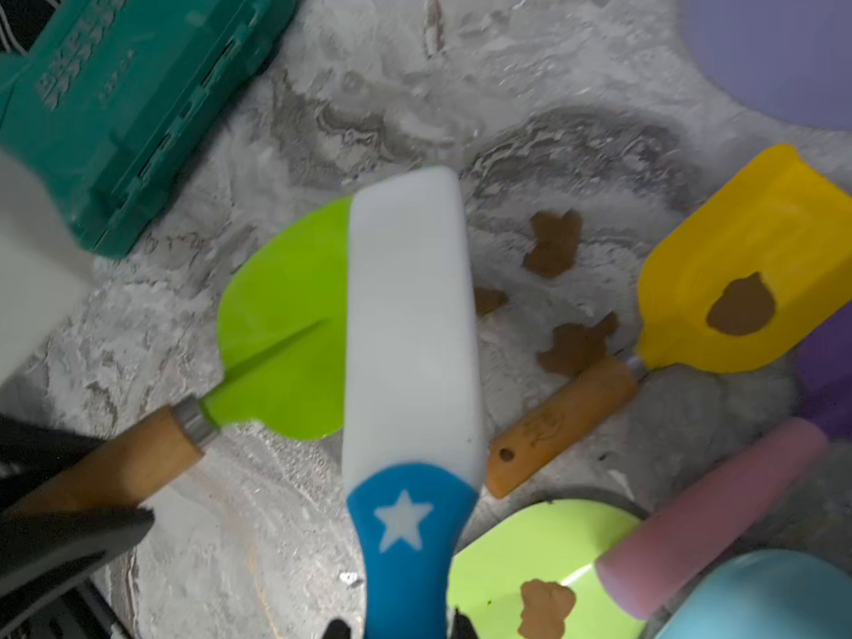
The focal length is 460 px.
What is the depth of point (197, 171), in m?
0.34
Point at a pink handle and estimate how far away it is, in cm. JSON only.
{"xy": [680, 539], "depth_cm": 17.6}
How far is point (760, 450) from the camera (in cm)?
18.6
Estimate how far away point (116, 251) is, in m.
0.34
